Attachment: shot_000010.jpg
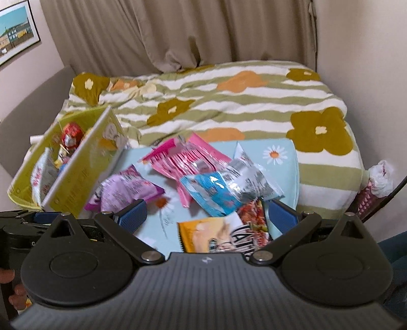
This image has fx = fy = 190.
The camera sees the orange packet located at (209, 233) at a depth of 9.0 in.
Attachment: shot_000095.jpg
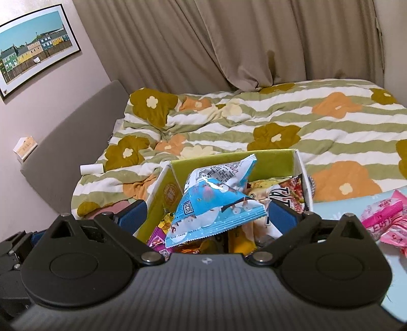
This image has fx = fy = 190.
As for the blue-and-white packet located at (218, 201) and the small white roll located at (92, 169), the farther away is the small white roll.
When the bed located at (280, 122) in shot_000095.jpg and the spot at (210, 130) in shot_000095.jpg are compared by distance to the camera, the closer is the bed located at (280, 122) in shot_000095.jpg.
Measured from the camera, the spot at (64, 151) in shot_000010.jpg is 16.6 in away.
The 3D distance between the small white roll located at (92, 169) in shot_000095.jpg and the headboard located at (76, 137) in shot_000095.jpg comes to 12.5 in.
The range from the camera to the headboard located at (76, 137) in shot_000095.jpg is 39.7 in.
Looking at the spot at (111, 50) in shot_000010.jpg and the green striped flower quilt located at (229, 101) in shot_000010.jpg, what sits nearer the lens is the green striped flower quilt located at (229, 101) in shot_000010.jpg.
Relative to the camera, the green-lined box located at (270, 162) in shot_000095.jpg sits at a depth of 12.8 in.
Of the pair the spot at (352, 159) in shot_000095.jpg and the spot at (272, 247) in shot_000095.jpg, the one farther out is the spot at (352, 159) in shot_000095.jpg.
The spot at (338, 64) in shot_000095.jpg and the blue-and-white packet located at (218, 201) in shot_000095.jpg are 55.6 in apart.
